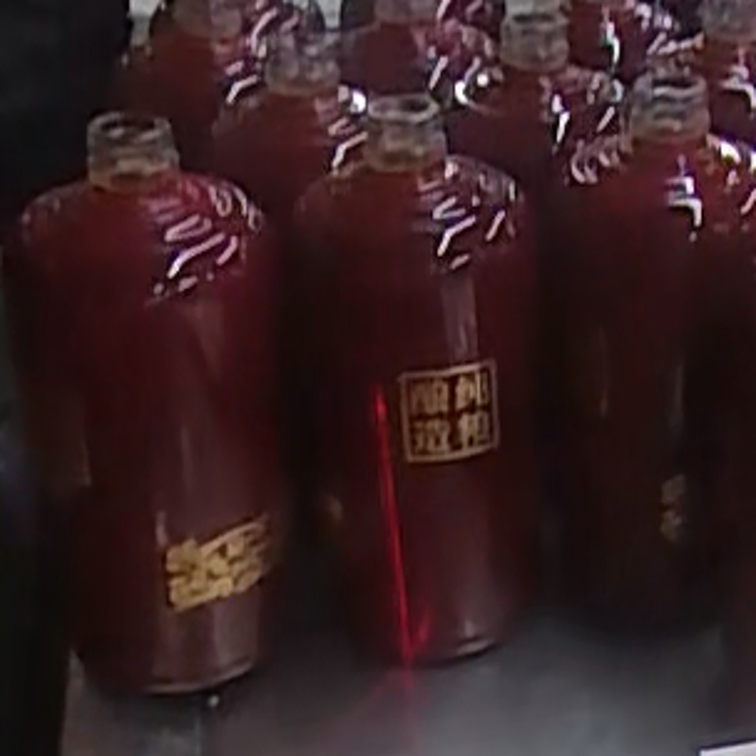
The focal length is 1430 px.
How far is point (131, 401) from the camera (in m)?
0.421
